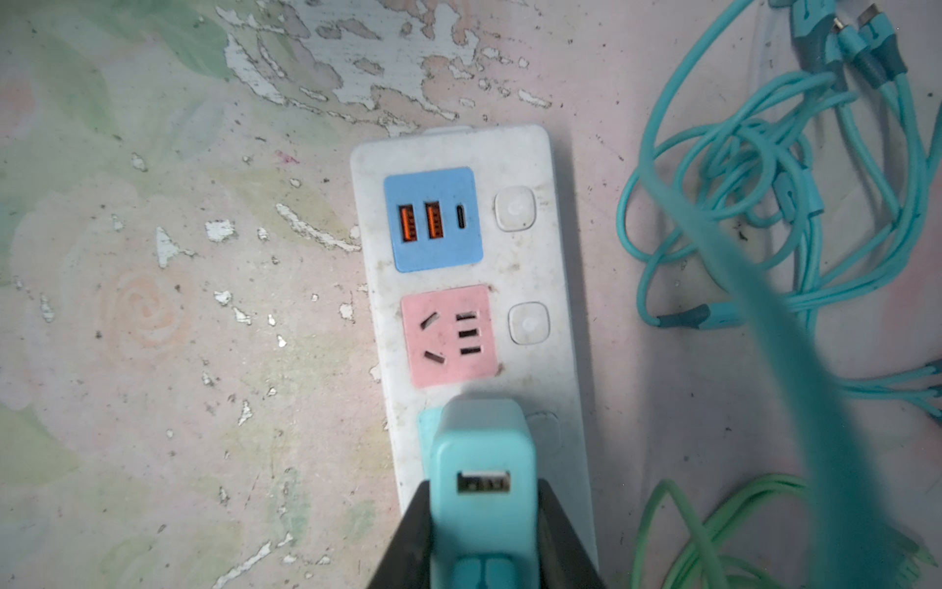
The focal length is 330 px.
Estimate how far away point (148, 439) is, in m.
0.149
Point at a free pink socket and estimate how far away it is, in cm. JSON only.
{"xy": [446, 317], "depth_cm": 12.1}
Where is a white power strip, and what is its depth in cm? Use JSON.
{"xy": [469, 297], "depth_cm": 12.2}
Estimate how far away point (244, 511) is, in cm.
15.4
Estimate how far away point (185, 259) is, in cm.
14.7
